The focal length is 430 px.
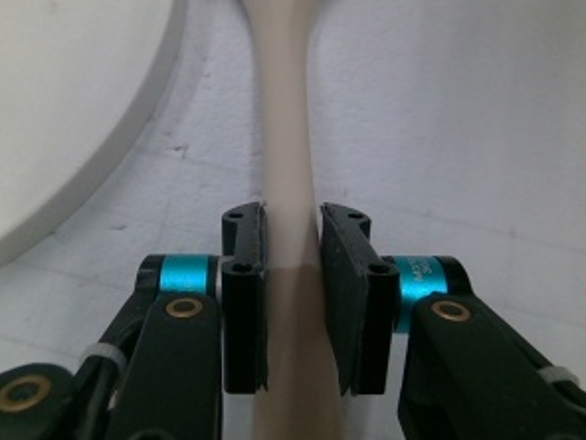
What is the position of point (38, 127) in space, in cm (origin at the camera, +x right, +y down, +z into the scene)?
(-6.7, -2.4, 10.7)

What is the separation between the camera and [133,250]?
0.113m

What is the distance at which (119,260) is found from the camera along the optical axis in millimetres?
112

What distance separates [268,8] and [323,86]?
27 mm

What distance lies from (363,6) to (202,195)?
0.080 metres

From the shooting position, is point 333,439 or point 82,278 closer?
point 333,439

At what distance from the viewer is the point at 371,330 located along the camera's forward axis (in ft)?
0.227

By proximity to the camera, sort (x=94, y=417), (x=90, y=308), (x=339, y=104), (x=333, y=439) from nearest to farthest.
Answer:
1. (x=94, y=417)
2. (x=333, y=439)
3. (x=90, y=308)
4. (x=339, y=104)

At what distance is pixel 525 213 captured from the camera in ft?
0.418

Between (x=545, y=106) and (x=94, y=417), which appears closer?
(x=94, y=417)

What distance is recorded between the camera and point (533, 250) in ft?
0.410

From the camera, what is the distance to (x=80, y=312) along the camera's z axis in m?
0.108

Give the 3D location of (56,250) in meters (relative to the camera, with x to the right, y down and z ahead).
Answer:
(-0.064, 0.008, 0.111)

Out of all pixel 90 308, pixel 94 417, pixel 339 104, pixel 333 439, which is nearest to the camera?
pixel 94 417

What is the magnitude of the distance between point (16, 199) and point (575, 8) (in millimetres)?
177

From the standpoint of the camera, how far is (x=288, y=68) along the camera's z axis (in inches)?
4.45

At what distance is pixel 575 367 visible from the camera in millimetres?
118

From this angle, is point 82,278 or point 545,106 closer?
point 82,278

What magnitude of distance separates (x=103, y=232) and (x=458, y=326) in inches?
3.58

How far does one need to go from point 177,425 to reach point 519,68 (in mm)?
142

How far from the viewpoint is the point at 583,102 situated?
138 mm

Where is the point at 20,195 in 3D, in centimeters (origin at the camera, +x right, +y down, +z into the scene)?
(-6.9, -0.6, 10.2)
